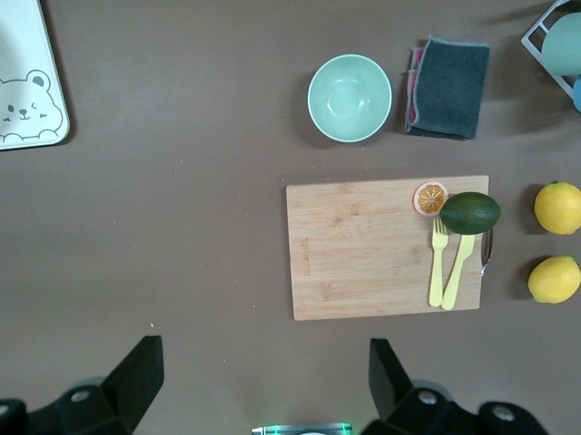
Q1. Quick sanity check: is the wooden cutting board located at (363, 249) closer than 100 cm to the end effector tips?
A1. yes

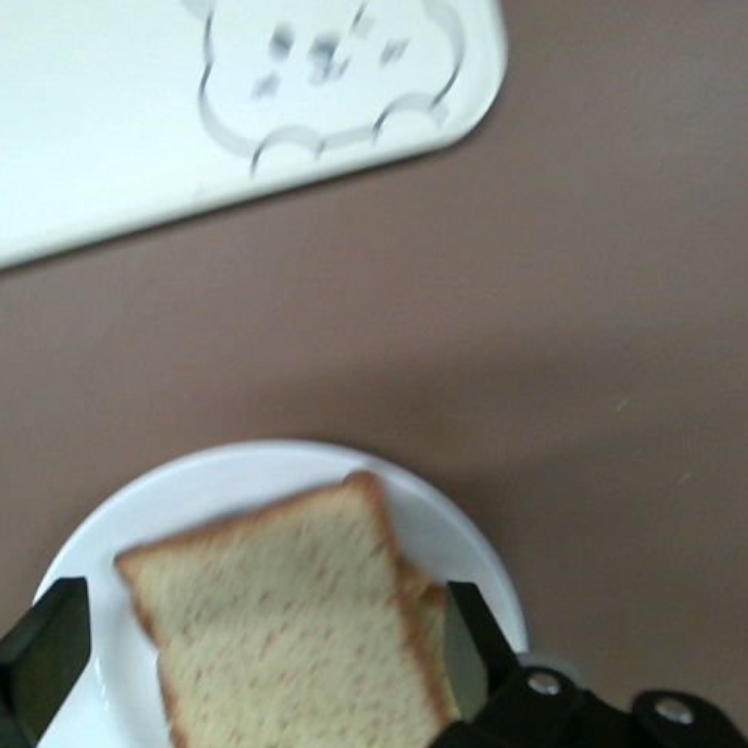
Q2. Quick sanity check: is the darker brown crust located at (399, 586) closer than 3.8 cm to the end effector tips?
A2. no

